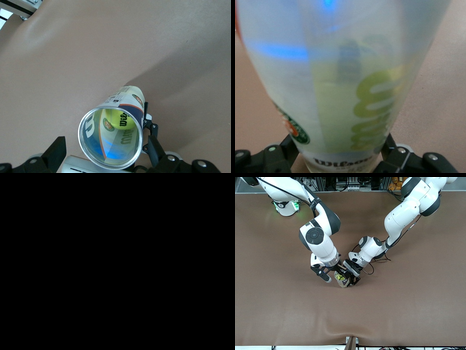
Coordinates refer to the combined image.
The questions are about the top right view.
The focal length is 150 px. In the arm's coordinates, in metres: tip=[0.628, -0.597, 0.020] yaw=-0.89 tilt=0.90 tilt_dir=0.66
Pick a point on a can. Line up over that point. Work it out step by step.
Can: at (342, 82)
Going straight down, the gripper lands at: (341, 145)
Offset right in the image ≈ 0.004 m
Offset up in the image ≈ -0.034 m, after correcting for the viewing angle (in raw pixels, the point is above the landing spot)
Image right, in the arm's axes = (cos(yaw), sin(yaw)) = (cos(-0.89), sin(-0.89)) = (0.629, -0.777)
Image up, in the arm's axes = (-sin(yaw), cos(yaw)) = (0.777, 0.629)
Move = offset right × image right + offset up × image up = 0.004 × (0.629, -0.777) + (-0.034) × (0.777, 0.629) = (-0.024, -0.024) m
New position = tip + move = (0.628, -0.597) + (-0.024, -0.024) = (0.604, -0.621) m
Distance to move = √((-0.024)² + (-0.024)²) = 0.034 m
Lined up to begin with (within 0.02 m)? 0.034 ≥ 0.02, so no
